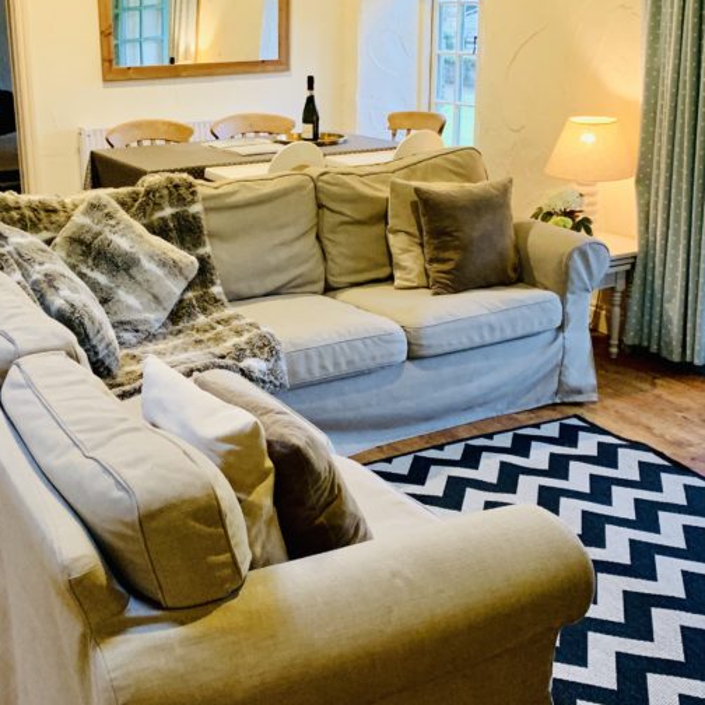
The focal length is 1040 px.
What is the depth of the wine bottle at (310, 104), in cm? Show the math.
Edge pixels: (310, 74), (312, 141)
Real size ≈ 33.8 cm
Apparent size = √((312 - 310)² + (141 - 74)²) = 67 px
Depth = focal length × real size / apparent size = 1040 × 33.8 / 67 = 524.7 cm
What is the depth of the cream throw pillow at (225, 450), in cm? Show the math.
Edge pixels: (143, 361), (287, 558)
Real size ≈ 39.7 cm
Apparent size = √((287 - 143)² + (558 - 361)²) = 244 px
Depth = focal length × real size / apparent size = 1040 × 39.7 / 244 = 169.2 cm
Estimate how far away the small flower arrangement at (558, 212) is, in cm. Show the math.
Edge pixels: (532, 213), (593, 229)
Real size ≈ 25.8 cm
Apparent size = √((593 - 532)² + (229 - 213)²) = 63 px
Depth = focal length × real size / apparent size = 1040 × 25.8 / 63 = 425.9 cm
